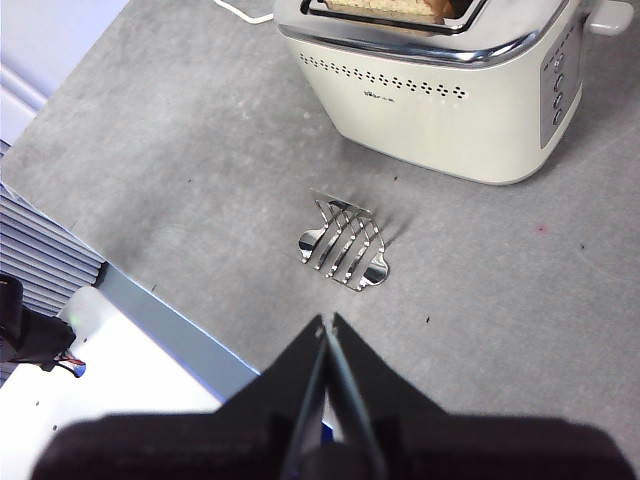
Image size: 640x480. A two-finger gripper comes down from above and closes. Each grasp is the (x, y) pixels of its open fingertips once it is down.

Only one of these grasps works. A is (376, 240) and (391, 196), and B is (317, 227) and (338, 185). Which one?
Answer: B

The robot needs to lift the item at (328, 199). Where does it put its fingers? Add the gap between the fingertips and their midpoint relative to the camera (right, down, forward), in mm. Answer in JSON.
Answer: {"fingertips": [[325, 236], [354, 189]], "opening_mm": 64, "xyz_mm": [14, -30, 509]}

